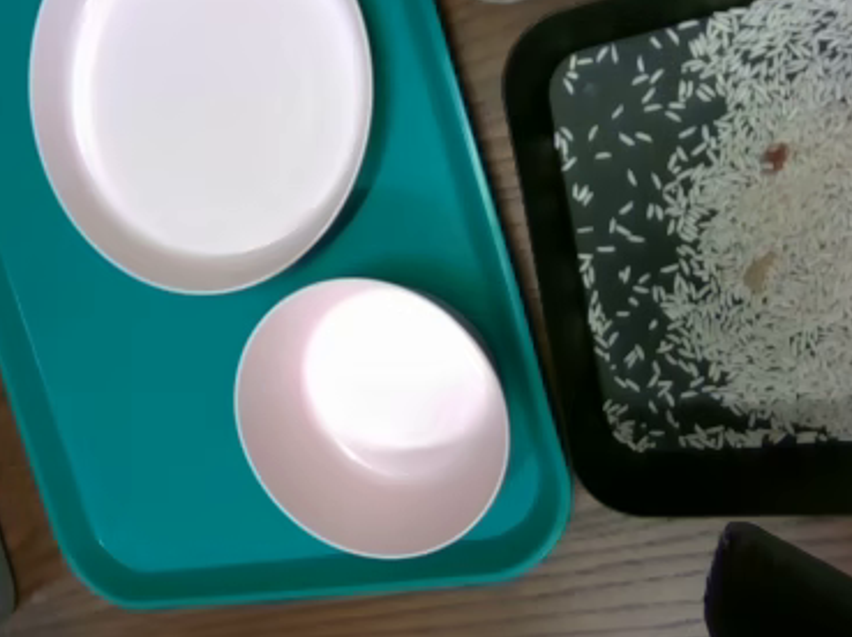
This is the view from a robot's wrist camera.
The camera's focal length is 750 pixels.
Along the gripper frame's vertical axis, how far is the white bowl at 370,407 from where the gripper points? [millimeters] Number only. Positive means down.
128

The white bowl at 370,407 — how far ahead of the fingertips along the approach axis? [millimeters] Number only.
229

